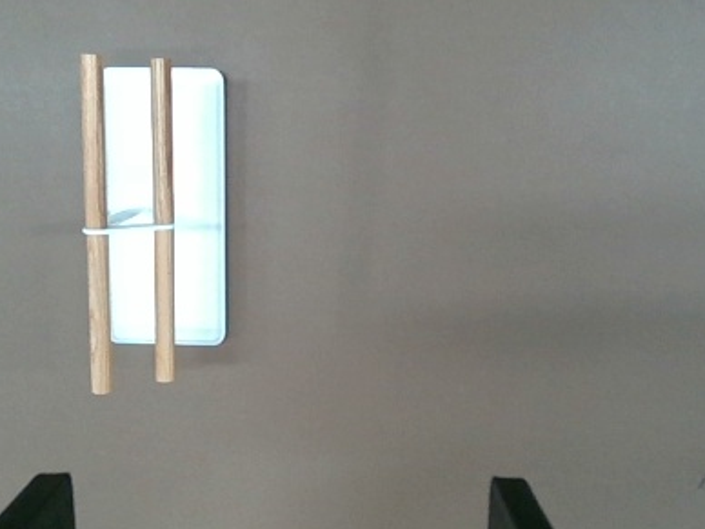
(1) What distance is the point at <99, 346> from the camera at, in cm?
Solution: 50.4 cm
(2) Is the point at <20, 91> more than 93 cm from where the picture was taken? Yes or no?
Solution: No
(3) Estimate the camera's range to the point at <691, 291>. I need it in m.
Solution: 0.640 m
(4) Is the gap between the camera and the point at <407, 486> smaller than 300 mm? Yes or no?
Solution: No
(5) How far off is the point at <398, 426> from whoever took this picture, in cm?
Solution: 65.3 cm
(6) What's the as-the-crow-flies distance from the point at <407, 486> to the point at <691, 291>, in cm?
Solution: 31.2 cm
